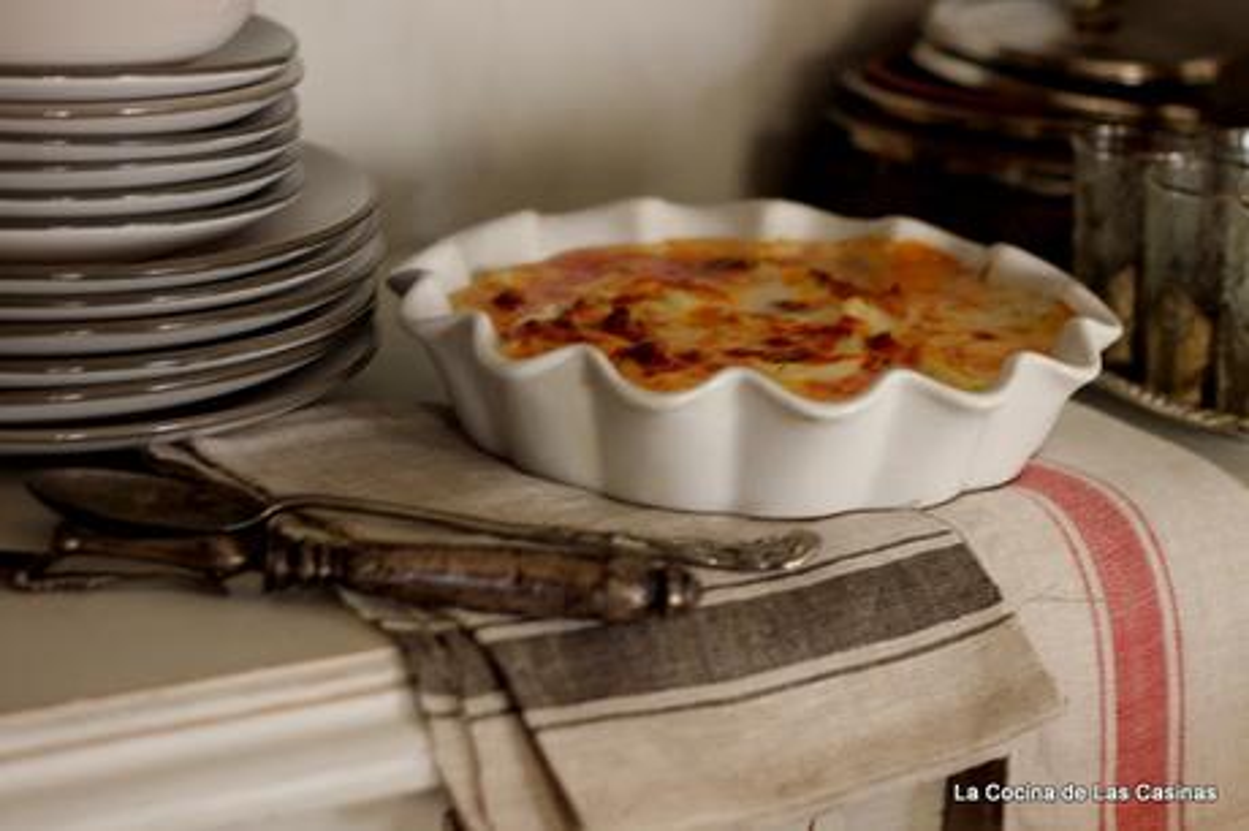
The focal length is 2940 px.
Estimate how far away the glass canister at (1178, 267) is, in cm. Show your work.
Opposite edges: (1186, 156), (1179, 402)
Real span: about 10.2 cm
Span in pixels = sqrt((1186 - 1179)^2 + (402 - 156)^2) = 246 px
Distance from the camera = focal length * real span / span in pixels = 2940 * 10.2 / 246 = 121.9 cm
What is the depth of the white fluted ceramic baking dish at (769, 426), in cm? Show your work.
Opposite edges: (399, 312), (1120, 335)
Real span: about 26.3 cm
Span in pixels = sqrt((1120 - 399)^2 + (335 - 312)^2) = 721 px
Distance from the camera = focal length * real span / span in pixels = 2940 * 26.3 / 721 = 107.2 cm
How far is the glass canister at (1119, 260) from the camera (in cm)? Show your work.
Opposite edges: (1167, 132), (1106, 363)
Real span: about 10.2 cm
Span in pixels = sqrt((1167 - 1106)^2 + (363 - 132)^2) = 239 px
Distance from the camera = focal length * real span / span in pixels = 2940 * 10.2 / 239 = 125.5 cm
